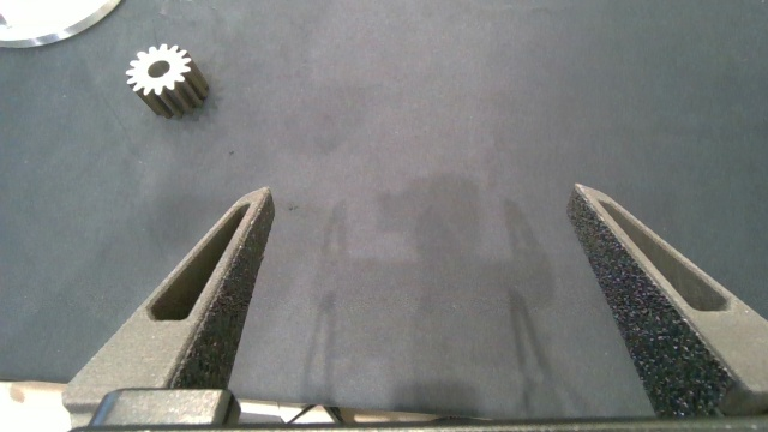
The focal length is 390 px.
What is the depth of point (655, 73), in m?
0.261
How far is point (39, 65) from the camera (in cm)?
29.1
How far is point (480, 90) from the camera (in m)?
0.261
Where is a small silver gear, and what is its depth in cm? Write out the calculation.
Position in the image: (166, 82)
Endpoints: (146, 102), (190, 58)
Size in the image = sqrt((190 - 146)^2 + (102 - 58)^2) = 62 px
True size: about 4.0 cm
Distance from the camera = focal length * true size / size in the image = 390 * 4.0 / 62 = 25.2 cm
